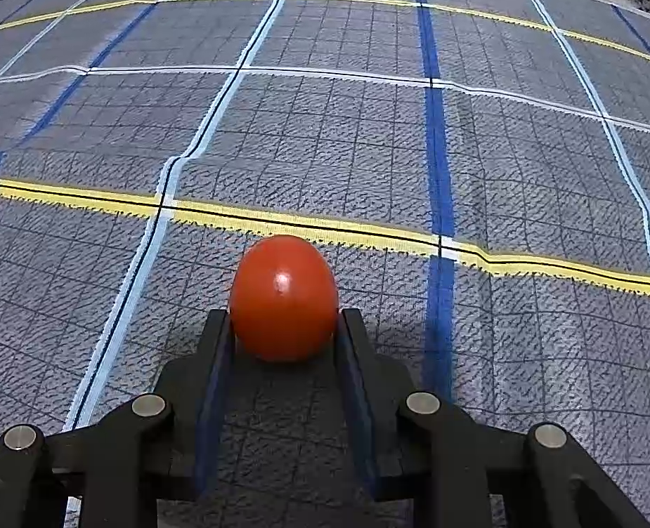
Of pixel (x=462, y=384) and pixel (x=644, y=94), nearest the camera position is pixel (x=462, y=384).
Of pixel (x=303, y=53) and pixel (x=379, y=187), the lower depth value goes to pixel (x=379, y=187).
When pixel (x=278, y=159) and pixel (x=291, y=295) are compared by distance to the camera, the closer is pixel (x=291, y=295).
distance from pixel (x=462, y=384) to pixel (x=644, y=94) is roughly 24.1 cm
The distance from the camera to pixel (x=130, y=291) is 13.9 cm.
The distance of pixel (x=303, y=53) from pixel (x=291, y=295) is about 17.2 cm.
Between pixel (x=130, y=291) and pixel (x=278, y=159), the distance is 8.0 cm.
